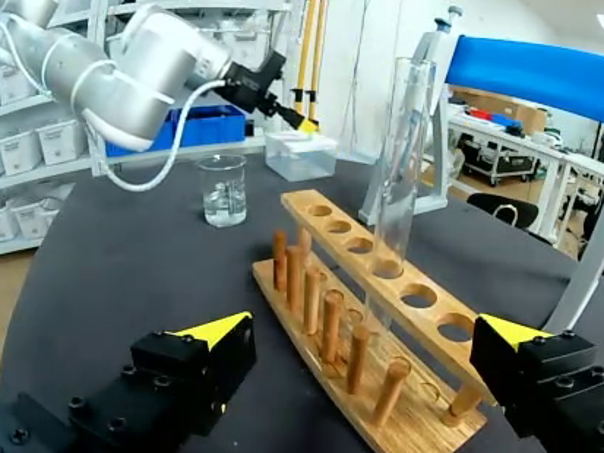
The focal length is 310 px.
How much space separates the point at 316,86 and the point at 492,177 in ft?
6.875

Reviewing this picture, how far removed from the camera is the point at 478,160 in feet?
9.391

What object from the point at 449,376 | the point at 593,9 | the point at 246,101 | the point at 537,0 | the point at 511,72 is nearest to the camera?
the point at 449,376

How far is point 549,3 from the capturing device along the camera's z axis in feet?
7.683

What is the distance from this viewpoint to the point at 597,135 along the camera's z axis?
10.759 ft

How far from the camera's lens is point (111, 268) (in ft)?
1.034

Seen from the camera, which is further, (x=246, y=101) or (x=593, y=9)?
(x=593, y=9)

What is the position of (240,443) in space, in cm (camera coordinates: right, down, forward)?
(-4.7, 13.7, 16.0)

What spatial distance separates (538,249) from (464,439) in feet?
1.103

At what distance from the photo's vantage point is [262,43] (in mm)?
1514

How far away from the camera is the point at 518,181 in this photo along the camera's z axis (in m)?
3.028

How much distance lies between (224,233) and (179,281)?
0.105 meters

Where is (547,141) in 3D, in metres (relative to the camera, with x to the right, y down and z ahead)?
(1.389, -0.491, 1.307)

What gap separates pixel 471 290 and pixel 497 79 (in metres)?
0.228

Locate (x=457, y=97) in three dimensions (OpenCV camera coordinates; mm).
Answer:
(1667, -1445, 2882)

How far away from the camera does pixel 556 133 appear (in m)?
3.016

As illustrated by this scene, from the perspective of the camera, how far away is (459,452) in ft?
0.455

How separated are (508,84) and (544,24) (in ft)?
18.412

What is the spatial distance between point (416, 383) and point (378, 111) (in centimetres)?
288.2

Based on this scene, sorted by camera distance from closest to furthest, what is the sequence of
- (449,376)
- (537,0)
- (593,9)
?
(449,376)
(593,9)
(537,0)

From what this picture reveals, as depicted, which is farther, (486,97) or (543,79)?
(486,97)

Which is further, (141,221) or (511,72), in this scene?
(141,221)

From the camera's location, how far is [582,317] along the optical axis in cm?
21.8
